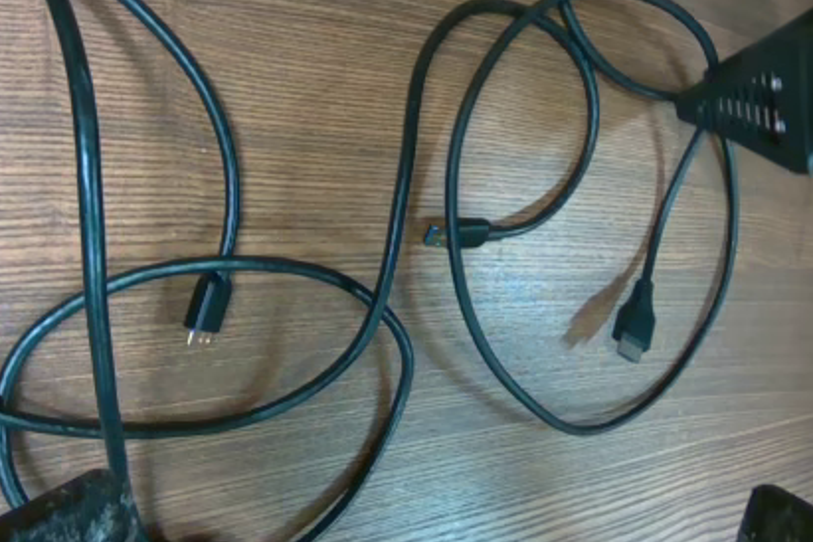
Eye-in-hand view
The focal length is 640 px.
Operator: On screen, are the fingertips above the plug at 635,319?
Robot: no
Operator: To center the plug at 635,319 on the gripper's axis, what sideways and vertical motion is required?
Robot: 11.1 centimeters to the right, then 10.9 centimeters down
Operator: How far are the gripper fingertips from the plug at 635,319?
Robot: around 29.7 centimeters
